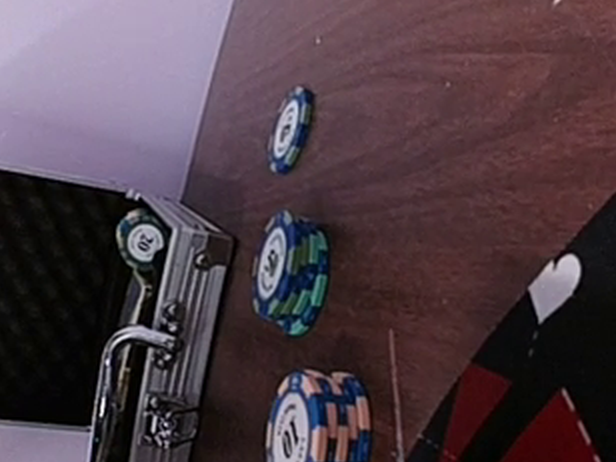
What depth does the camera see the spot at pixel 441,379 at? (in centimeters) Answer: 16.1 cm
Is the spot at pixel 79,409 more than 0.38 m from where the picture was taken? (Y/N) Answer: Y
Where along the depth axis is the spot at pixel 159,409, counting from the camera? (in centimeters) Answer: 33.8 cm
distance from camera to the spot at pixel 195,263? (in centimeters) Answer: 34.2 cm
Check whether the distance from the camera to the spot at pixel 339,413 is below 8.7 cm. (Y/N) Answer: N
